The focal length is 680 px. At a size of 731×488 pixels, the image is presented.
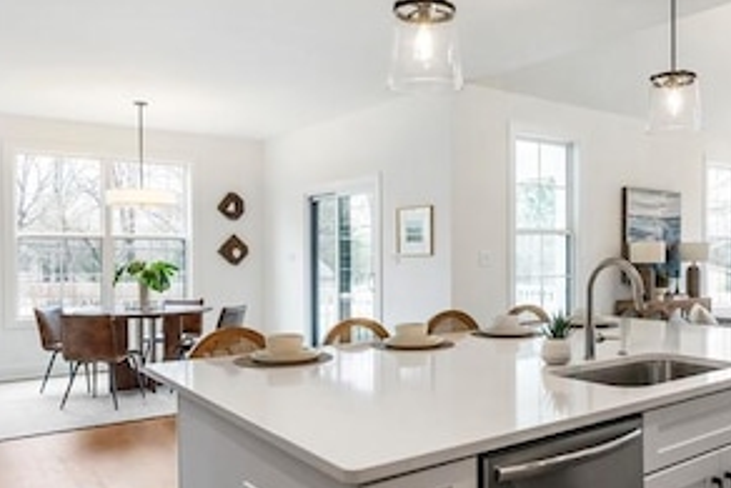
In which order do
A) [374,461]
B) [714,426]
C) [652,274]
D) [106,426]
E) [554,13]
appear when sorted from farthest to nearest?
[652,274], [106,426], [554,13], [714,426], [374,461]

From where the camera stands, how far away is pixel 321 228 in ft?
23.8

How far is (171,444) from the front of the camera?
4.56 m

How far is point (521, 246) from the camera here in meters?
5.71

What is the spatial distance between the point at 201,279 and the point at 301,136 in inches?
76.7

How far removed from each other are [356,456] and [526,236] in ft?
15.3

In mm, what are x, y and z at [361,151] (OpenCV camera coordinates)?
(14, -839, 6317)

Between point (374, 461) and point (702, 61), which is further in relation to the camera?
point (702, 61)

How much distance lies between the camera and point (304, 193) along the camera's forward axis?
287 inches

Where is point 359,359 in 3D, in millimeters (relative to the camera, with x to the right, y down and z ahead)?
(-5, 420, 2493)

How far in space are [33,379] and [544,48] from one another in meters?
5.59

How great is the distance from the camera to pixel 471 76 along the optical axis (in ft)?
16.7

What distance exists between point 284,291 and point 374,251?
6.28 feet

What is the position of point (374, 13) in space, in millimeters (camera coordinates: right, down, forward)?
(80, -1290, 3900)

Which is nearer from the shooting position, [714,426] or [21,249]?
[714,426]

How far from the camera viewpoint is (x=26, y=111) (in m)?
6.84

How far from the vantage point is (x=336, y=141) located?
6719mm

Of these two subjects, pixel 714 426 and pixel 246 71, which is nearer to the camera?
pixel 714 426

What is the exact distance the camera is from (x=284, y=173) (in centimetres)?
772

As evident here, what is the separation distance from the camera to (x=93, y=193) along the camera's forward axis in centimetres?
739

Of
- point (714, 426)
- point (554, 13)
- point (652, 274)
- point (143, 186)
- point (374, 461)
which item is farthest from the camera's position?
point (143, 186)

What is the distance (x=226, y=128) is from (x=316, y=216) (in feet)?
4.34

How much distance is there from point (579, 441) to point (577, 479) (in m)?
0.09
